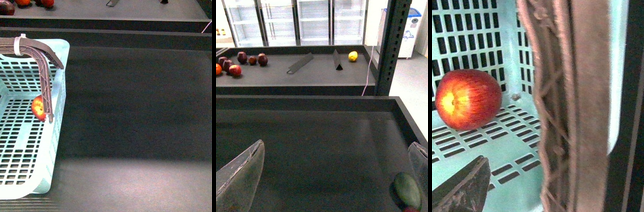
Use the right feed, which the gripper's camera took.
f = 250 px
| the apple @ (468, 99)_width | 8.2 centimeters. |
| range to the apple @ (468, 99) | 30.4 centimeters. |
